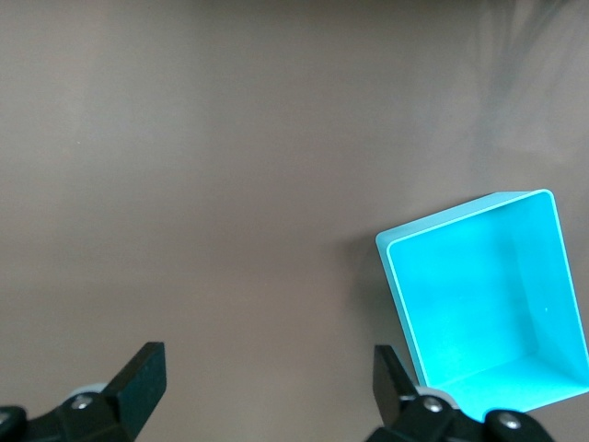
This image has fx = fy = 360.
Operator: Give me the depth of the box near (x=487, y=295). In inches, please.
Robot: 24in
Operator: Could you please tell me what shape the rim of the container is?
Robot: The container's rim is roughly rectangular with slightly rounded corners.
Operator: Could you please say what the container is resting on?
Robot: The container is resting on a smooth, slightly shiny greyish-brown surface.
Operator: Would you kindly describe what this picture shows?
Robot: An empty, bright blue, open box sits on a smooth greyish-brown surface, with two black gripper fingers at the bottom edge of the view.
